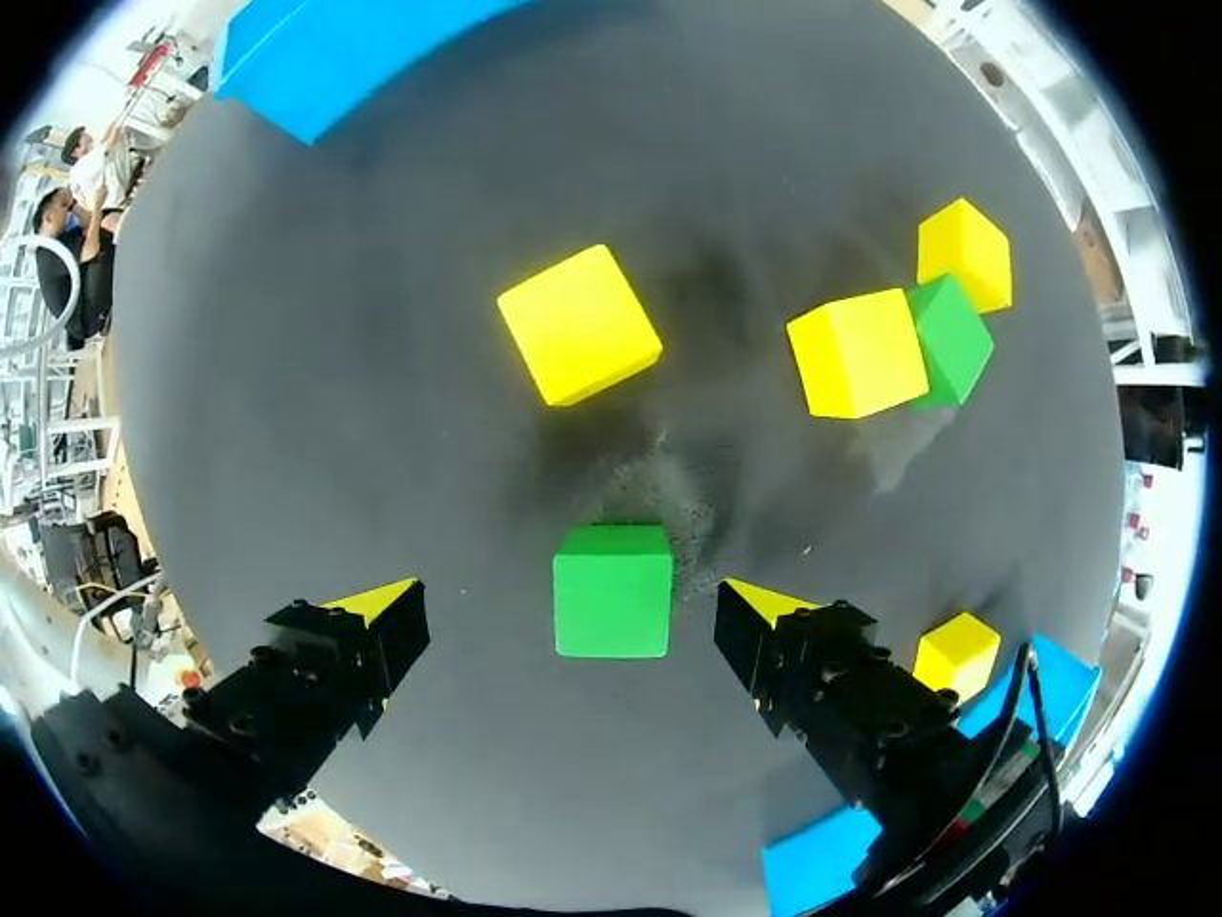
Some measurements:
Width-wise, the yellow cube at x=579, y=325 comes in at three centimetres.
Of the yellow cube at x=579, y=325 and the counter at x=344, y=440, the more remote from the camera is the counter.
